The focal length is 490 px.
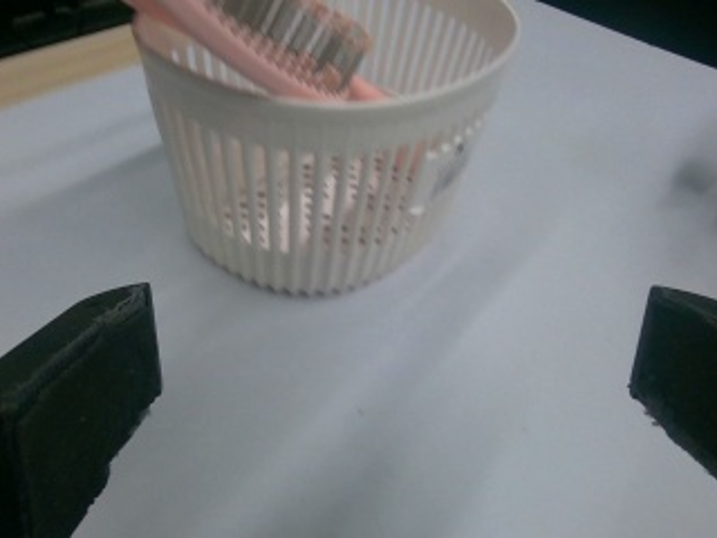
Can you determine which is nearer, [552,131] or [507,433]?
[507,433]

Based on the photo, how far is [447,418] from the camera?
7.66 inches

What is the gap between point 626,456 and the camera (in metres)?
0.19

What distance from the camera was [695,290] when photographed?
26.2cm

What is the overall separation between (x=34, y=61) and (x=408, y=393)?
37.2cm

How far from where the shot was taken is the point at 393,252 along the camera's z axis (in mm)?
219

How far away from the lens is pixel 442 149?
183mm

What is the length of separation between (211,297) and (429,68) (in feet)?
0.55

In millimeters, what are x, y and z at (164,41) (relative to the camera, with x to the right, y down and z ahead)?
(-74, -87, 184)

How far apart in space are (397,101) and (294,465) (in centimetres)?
13.0

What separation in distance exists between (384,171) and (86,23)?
80.29 inches

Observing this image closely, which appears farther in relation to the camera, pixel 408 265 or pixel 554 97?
pixel 554 97

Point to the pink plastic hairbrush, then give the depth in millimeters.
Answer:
(292, 34), 156 millimeters

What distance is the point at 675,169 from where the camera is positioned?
1.105 feet

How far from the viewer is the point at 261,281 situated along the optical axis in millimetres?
215

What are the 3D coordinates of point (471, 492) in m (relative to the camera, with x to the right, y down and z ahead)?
(0.041, 0.081, 0.177)

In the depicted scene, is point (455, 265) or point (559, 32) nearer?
point (455, 265)

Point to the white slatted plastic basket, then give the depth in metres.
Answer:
(326, 191), 0.175 metres

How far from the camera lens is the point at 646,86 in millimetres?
415
